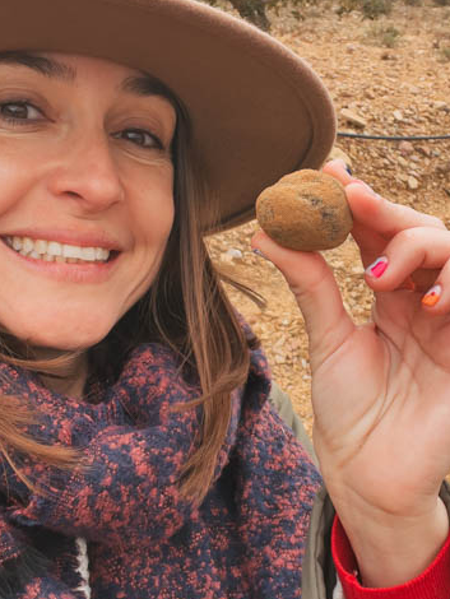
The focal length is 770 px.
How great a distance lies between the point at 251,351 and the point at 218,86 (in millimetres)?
504

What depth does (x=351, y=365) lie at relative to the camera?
4.04ft

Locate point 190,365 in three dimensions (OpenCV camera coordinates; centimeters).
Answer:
(-6, 12, 144)

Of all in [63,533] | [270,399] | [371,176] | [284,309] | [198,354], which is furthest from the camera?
[371,176]

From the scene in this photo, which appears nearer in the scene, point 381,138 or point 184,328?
point 184,328

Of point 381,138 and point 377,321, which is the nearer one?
point 377,321

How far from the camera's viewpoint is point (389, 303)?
4.21 feet

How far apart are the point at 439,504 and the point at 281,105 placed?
743 mm

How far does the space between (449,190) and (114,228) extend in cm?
475

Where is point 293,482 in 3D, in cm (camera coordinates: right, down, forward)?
(12, 33, 139)

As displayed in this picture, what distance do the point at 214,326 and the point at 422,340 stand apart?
1.36ft

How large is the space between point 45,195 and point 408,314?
2.01ft

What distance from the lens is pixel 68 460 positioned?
43.8 inches

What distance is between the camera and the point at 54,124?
1.22 m

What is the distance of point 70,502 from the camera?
111cm

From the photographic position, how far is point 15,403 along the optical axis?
1127 millimetres

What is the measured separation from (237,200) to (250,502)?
68cm

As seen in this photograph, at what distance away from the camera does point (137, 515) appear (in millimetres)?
1159

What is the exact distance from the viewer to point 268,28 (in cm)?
770

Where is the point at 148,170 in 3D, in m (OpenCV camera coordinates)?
(-0.13, -0.22, 1.30)

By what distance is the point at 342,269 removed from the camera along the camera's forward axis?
15.0 ft

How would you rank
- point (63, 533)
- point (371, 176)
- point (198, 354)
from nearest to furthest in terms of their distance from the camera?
1. point (63, 533)
2. point (198, 354)
3. point (371, 176)

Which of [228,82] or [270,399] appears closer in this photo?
[228,82]
